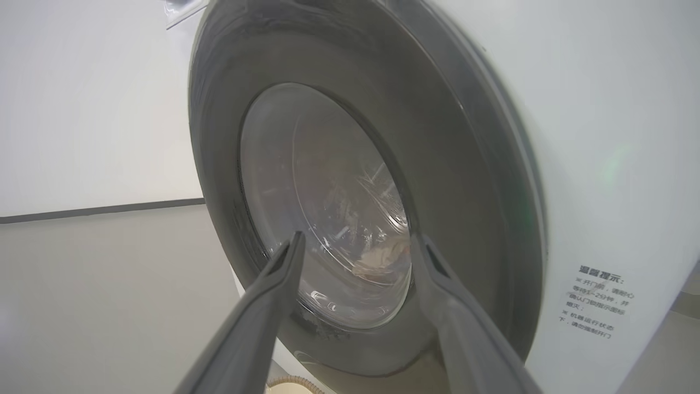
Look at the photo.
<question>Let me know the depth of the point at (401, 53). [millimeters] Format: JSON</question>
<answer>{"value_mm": 152}</answer>
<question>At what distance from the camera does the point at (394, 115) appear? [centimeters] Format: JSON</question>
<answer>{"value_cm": 17.6}</answer>
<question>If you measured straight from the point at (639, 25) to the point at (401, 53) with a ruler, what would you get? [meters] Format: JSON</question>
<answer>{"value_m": 0.109}</answer>
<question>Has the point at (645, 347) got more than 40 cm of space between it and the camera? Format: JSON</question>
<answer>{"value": false}</answer>
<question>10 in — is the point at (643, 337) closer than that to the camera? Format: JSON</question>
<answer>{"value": true}</answer>
